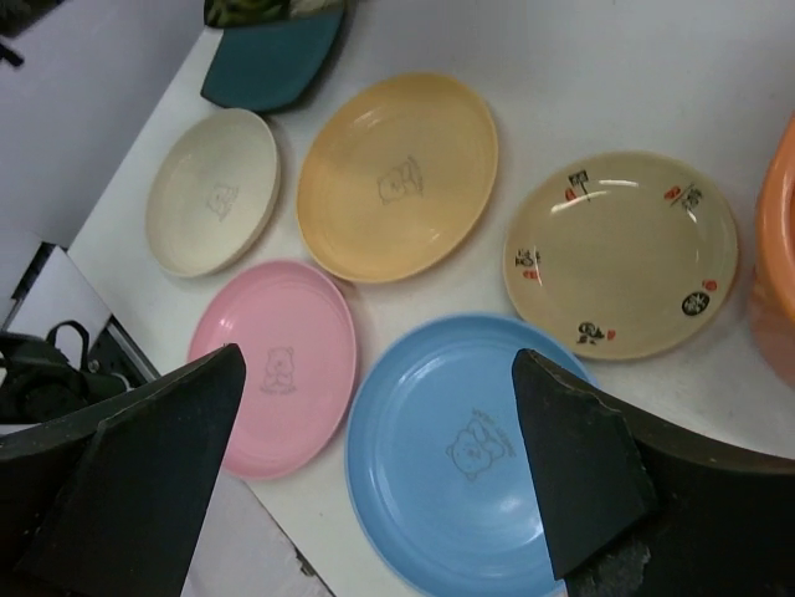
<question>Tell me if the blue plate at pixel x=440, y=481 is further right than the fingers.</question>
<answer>Yep</answer>
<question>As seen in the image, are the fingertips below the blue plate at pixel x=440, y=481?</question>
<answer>Nope.</answer>
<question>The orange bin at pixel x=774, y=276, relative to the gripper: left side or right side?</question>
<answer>I'm going with right.</answer>
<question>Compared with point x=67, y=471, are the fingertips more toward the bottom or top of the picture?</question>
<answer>The fingertips are closer to the top edge than point x=67, y=471.</answer>
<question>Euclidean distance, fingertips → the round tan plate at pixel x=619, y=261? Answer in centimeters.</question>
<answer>About 25.9 cm.</answer>
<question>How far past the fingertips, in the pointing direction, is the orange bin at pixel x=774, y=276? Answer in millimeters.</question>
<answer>Roughly 31 mm ahead of the tips.</answer>
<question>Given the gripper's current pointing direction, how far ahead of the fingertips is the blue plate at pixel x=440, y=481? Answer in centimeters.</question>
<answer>Approximately 4.7 cm.</answer>
